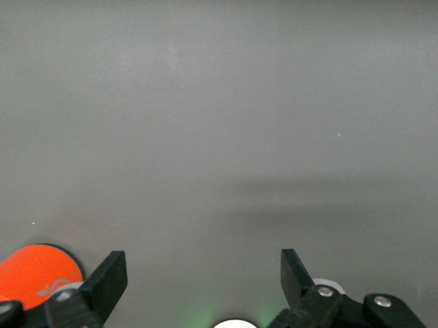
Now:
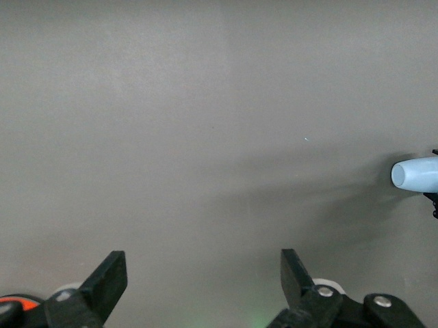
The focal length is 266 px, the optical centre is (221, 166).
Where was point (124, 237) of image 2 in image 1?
[154, 205]
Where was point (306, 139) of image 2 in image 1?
[339, 134]
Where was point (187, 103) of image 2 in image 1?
[233, 86]
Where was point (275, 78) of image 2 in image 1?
[318, 73]
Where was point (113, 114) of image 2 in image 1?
[164, 87]
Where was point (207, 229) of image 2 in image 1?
[233, 208]
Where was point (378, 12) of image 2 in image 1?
[426, 22]
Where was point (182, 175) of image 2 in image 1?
[218, 153]
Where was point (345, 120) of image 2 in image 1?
[379, 121]
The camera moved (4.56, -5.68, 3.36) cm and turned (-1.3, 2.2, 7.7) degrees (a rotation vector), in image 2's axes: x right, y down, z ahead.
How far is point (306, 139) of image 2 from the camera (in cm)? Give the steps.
In image 1: (339, 134)
Lens distortion: small
With the camera's turn undone = (339, 134) rotated by (1.3, -2.2, -7.7) degrees = (322, 114)
Parallax in y = 114 - 139 = -25 px
Pixels from centre = 114 - 166 = -52 px
Depth = (focal length * move down - pixels from centre * move ahead) / parallax = (266 * (-5.68) - (-52) * 3.36) / (-25) = (-1510.88 - (-174.72)) / (-25) = -1336.16 / (-25) = 53.4 cm
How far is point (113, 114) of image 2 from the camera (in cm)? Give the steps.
In image 1: (164, 87)
Lens distortion: small
With the camera's turn undone = (164, 87) rotated by (1.3, -2.2, -7.7) degrees = (142, 89)
Parallax in x = 142 - 113 = 29 px
Pixels from centre = 142 - 221 = -79 px
Depth = (focal length * move right - pixels from centre * move ahead) / parallax = (266 * 4.56 - (-79) * 3.36) / 29 = (1212.96 - (-265.44)) / 29 = 1478.4 / 29 = 51.0 cm
